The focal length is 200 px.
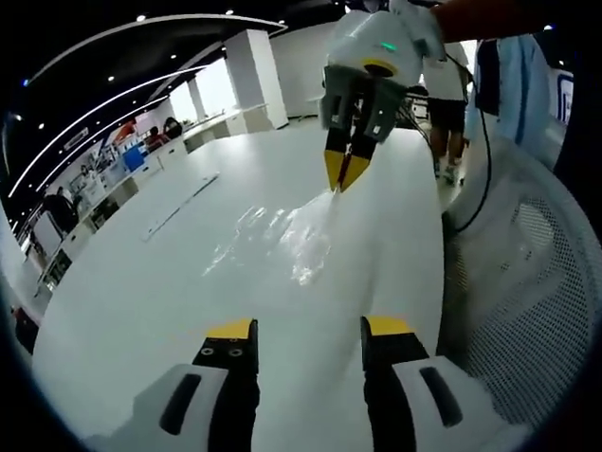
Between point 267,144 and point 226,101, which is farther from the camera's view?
point 226,101

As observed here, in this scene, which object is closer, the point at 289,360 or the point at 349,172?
the point at 289,360

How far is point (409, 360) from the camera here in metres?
0.058

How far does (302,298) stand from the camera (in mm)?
218

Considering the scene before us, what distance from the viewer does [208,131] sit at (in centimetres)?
276.7

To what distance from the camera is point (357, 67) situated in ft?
0.399

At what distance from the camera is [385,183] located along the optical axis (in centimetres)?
36.0

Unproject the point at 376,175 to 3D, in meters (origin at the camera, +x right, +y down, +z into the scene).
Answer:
(0.158, -0.105, 0.389)

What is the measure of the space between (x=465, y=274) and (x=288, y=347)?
0.754 ft

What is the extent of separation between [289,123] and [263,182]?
4.447 metres

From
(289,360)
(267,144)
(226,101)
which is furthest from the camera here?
(226,101)

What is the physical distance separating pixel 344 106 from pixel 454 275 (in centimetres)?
24.6

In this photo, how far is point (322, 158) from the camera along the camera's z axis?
0.504m

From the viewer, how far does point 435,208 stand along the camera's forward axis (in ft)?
0.913

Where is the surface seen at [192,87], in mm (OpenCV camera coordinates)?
(-3352, -4224, 4378)

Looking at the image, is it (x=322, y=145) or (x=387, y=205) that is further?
(x=322, y=145)

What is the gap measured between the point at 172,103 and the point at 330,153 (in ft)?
24.837

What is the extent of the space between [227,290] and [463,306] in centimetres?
29.9

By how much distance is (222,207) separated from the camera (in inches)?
16.49

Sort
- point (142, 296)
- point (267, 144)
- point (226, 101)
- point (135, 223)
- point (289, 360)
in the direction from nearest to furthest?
point (289, 360) < point (142, 296) < point (135, 223) < point (267, 144) < point (226, 101)

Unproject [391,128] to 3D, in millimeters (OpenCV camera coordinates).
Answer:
(90, -98, 170)

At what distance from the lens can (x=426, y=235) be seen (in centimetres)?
24.4

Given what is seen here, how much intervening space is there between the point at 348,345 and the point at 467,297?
0.153 metres
